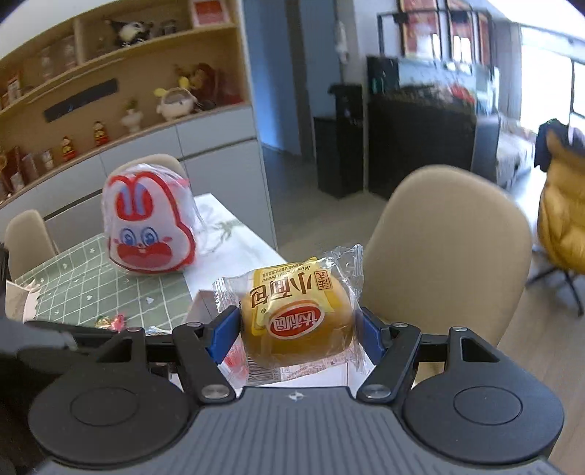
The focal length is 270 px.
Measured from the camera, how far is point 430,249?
53.9 cm

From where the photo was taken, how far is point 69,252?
0.551m

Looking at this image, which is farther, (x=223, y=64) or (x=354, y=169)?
(x=354, y=169)

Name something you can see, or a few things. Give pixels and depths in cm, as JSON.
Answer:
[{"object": "wrapped mini bread", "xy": [297, 322], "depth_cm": 11.5}]

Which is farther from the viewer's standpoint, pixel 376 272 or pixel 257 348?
pixel 376 272

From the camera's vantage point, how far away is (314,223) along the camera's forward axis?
2.097 meters

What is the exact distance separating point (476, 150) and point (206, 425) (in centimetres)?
189.3

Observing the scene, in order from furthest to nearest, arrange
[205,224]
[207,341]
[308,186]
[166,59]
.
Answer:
[308,186] → [166,59] → [205,224] → [207,341]

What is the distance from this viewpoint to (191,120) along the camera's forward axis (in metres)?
1.210

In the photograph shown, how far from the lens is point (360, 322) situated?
114mm

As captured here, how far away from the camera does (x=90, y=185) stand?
1.079 metres

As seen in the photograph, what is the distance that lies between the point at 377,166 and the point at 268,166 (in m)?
1.460

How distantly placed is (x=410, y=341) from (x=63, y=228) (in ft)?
5.301

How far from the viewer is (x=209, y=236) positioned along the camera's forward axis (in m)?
0.581

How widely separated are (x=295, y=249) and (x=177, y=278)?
1.390 meters

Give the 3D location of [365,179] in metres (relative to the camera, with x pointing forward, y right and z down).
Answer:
(2.425, 0.652, -0.630)

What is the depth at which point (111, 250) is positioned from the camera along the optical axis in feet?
1.503

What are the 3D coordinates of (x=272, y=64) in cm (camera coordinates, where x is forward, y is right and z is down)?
(277.1, -27.6, -223.3)
